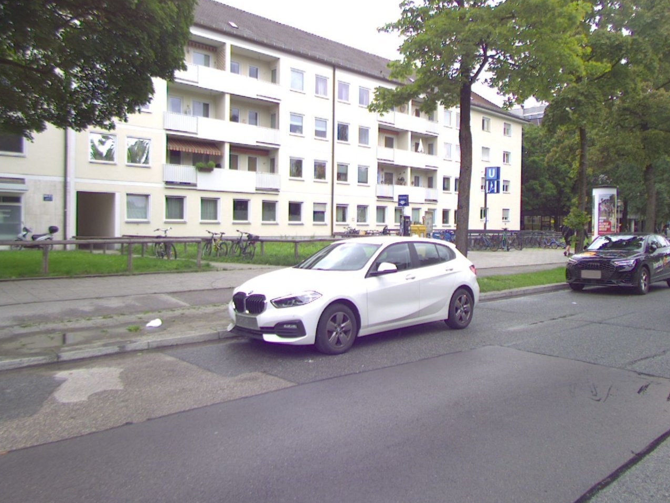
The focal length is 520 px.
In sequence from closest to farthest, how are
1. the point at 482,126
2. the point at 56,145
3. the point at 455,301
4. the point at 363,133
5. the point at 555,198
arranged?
the point at 455,301
the point at 56,145
the point at 363,133
the point at 482,126
the point at 555,198

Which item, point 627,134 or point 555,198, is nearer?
point 627,134

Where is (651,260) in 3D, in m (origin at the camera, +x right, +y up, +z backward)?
(8.10, -0.21, -13.45)

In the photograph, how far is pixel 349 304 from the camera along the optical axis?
6898 mm

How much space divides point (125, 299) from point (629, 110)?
814 inches

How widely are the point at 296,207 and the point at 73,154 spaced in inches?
709

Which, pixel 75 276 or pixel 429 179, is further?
pixel 429 179

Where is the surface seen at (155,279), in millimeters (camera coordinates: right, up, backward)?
(-4234, -622, -12234)

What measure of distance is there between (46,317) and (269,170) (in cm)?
2801

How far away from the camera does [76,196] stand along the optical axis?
105 ft

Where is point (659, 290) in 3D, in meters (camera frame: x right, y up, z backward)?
(8.39, -0.97, -13.63)

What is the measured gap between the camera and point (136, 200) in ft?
93.0

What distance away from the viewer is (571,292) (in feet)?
42.8

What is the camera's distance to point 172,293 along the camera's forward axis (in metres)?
10.5

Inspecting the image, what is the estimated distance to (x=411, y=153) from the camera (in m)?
43.4

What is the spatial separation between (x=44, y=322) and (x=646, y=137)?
23.2 meters

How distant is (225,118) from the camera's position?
103 feet

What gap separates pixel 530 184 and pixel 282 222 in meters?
36.0

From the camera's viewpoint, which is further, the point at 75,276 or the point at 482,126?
the point at 482,126

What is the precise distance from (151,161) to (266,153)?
862 centimetres

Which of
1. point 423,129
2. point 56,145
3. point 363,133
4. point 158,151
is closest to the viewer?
point 56,145

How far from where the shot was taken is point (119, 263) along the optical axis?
1444 centimetres

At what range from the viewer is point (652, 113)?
2234 centimetres
